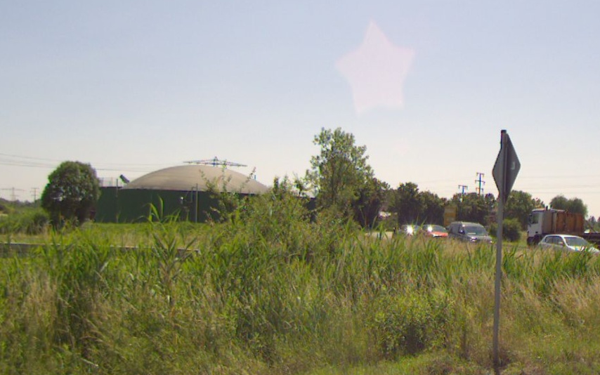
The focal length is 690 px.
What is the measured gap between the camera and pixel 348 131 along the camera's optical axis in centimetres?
7284

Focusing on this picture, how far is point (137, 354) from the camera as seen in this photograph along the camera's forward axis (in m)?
7.59

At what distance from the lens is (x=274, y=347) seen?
27.0 ft

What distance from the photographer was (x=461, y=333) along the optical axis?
9.66m

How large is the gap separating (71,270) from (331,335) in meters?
3.14

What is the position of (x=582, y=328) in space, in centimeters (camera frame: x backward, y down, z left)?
(-1030, 211, -445)

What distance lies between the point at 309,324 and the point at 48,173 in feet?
242

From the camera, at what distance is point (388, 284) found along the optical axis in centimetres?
1086

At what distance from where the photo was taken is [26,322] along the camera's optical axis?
7.64 metres

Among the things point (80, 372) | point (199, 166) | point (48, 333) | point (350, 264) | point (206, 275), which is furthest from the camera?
point (199, 166)

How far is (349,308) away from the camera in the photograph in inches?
406

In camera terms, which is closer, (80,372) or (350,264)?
(80,372)

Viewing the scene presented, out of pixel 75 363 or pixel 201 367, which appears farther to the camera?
pixel 201 367

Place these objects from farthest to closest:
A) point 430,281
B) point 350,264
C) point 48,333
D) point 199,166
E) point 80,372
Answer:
point 199,166
point 430,281
point 350,264
point 48,333
point 80,372

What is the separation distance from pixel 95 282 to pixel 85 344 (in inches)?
34.6

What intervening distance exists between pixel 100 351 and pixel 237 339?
1.66 meters

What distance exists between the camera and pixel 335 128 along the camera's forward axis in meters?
70.9

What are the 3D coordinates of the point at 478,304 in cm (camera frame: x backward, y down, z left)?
(-1006, 168, -268)

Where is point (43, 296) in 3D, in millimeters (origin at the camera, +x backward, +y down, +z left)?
(-8127, 1189, 2840)

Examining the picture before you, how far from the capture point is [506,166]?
7.75m

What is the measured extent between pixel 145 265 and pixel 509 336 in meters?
5.04

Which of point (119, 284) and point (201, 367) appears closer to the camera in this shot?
point (201, 367)

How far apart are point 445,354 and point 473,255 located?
4449 mm
